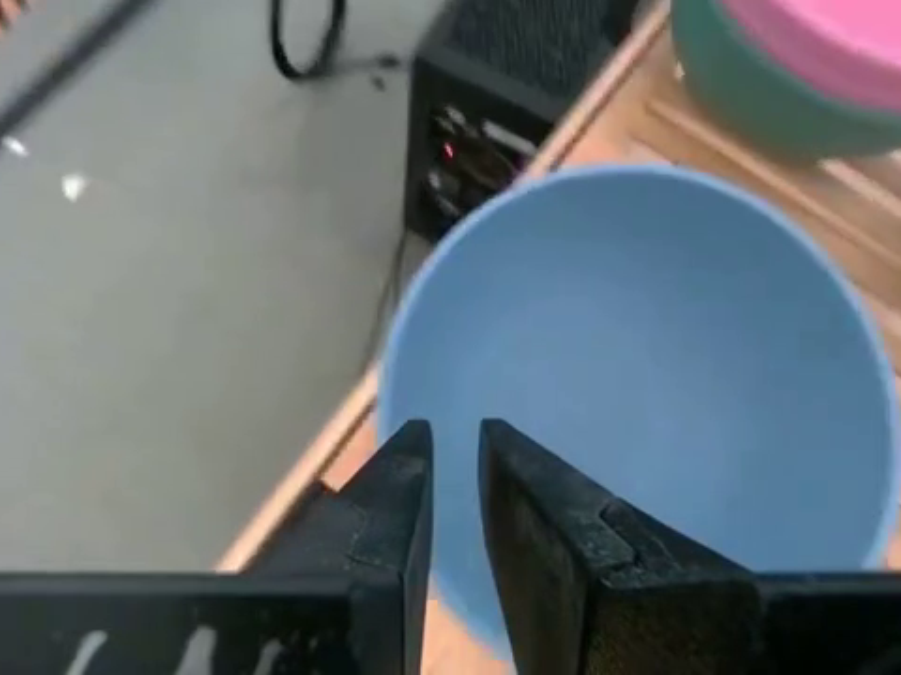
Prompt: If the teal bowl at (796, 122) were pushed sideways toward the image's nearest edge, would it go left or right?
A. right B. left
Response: A

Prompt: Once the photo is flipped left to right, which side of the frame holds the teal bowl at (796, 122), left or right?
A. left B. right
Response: A

